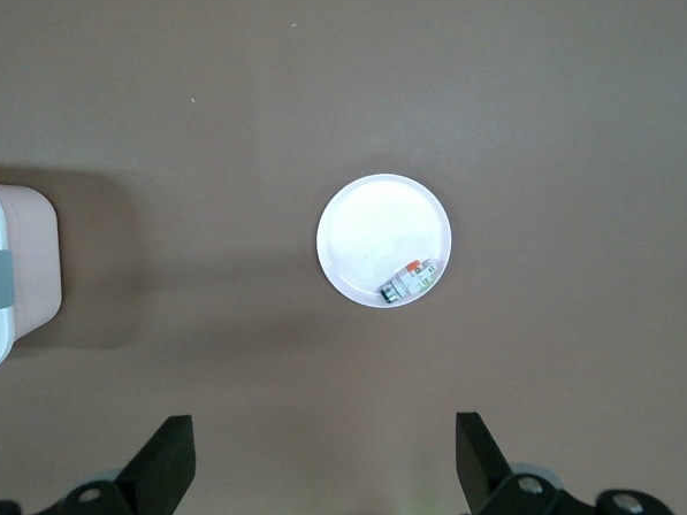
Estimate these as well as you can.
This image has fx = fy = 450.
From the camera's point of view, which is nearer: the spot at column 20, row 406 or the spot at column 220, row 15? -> It looks like the spot at column 220, row 15 is nearer.
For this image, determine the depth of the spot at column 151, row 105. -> Somewhere near 0.604 m.
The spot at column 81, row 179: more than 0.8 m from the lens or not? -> no
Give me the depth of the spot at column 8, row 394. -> Looks like 0.672 m.
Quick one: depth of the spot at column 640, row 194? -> Roughly 0.604 m from the viewpoint.
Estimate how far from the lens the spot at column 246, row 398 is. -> Roughly 0.664 m from the viewpoint.
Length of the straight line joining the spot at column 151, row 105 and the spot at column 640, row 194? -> I'd say 0.682 m.
